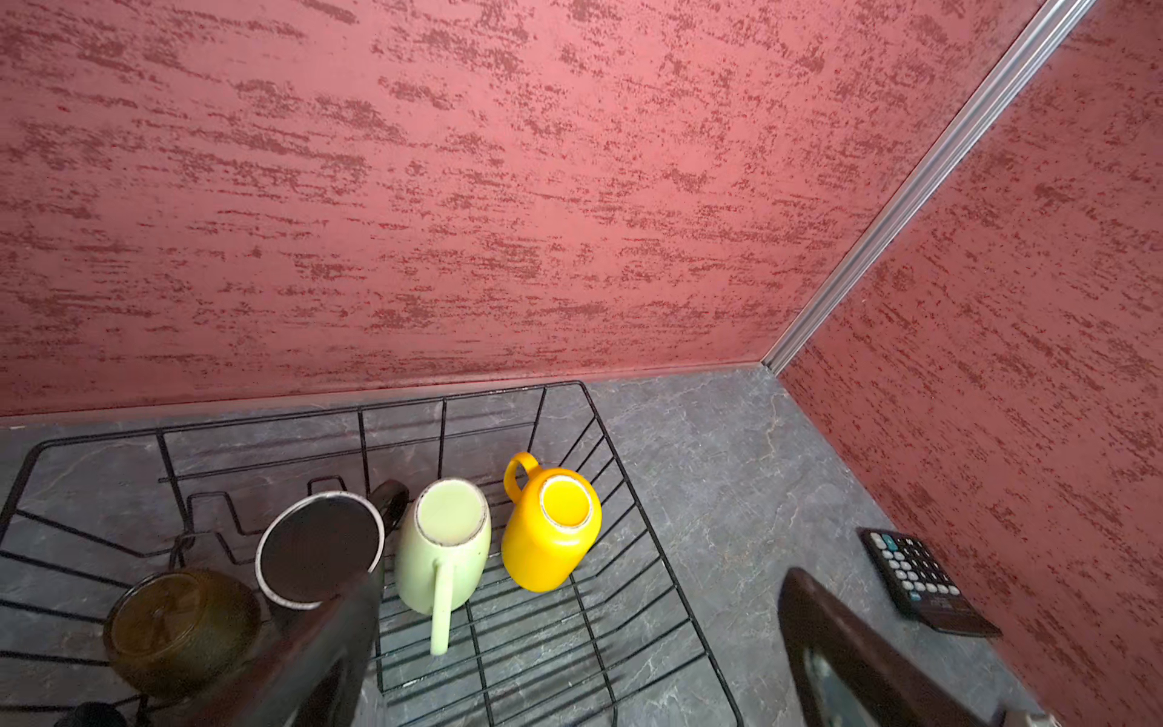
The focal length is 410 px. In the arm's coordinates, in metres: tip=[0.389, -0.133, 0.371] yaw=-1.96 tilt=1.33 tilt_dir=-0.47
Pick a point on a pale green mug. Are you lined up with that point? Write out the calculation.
Pale green mug: pixel (446, 528)
Where the gripper would land if it went straight down: below the image
Offset right in the image: about -0.038 m
Offset up in the image: about 0.122 m
Image right, in the arm's axes = (cos(yaw), sin(yaw)) = (cos(-1.96), sin(-1.96)) = (-0.379, -0.925)
Image up, in the arm's axes = (-sin(yaw), cos(yaw)) = (0.925, -0.379)
Move = offset right * image right + offset up * image up = -0.038 * (-0.379, -0.925) + 0.122 * (0.925, -0.379) = (0.127, -0.011) m
Target = tip + move = (0.389, -0.133) + (0.127, -0.011) = (0.516, -0.144) m
Length of the move = sqrt(0.127^2 + (-0.011)^2) = 0.127 m
Lined up (within 0.02 m)? 0.127 >= 0.02, so no
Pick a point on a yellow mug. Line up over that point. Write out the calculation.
Yellow mug: pixel (555, 523)
Where the gripper would land if it went straight down: below the image
Offset right in the image: about 0.052 m
Offset up in the image: about 0.144 m
Image right, in the arm's axes = (cos(yaw), sin(yaw)) = (cos(-1.96), sin(-1.96)) = (-0.379, -0.925)
Image up, in the arm's axes = (-sin(yaw), cos(yaw)) = (0.925, -0.379)
Move = offset right * image right + offset up * image up = 0.052 * (-0.379, -0.925) + 0.144 * (0.925, -0.379) = (0.113, -0.103) m
Target = tip + move = (0.389, -0.133) + (0.113, -0.103) = (0.502, -0.236) m
Length of the move = sqrt(0.113^2 + (-0.103)^2) = 0.153 m
Lined up already (within 0.02 m)? 0.153 >= 0.02, so no
